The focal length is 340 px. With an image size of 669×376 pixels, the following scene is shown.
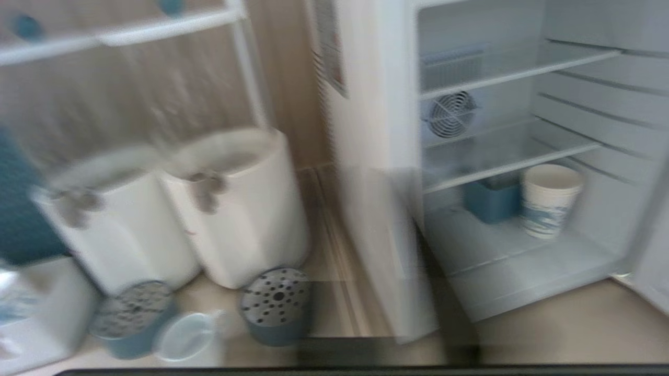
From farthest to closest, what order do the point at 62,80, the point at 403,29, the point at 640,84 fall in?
the point at 62,80 → the point at 640,84 → the point at 403,29

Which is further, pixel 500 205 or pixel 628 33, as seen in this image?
pixel 500 205

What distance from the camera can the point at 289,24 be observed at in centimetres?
75.5

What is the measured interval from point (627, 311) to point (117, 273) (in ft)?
2.589

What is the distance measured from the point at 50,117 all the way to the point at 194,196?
243 mm

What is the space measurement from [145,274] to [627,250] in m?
0.750

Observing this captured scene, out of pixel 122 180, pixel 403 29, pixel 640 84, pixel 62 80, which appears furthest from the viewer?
pixel 122 180

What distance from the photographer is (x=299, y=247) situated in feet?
2.046

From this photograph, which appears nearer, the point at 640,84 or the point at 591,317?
the point at 640,84

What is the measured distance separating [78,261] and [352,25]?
2.102ft

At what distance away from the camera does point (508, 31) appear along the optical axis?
0.509m

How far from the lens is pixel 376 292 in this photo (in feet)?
1.780

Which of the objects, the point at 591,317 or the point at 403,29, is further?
the point at 591,317

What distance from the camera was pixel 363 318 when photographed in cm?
50.8

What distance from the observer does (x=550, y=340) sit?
460 mm

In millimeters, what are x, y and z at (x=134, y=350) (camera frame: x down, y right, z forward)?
(244, -309, 513)

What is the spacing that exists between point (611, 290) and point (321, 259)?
1.530 feet

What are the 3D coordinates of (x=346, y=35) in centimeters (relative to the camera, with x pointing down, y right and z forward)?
(-15.0, 1.1, 32.8)

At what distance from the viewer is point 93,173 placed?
20.49 inches

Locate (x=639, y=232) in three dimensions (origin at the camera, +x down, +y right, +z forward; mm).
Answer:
(55, 401, 444)

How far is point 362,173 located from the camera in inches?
16.19

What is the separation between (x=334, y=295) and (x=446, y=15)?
46.4 cm

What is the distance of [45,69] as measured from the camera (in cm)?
44.6
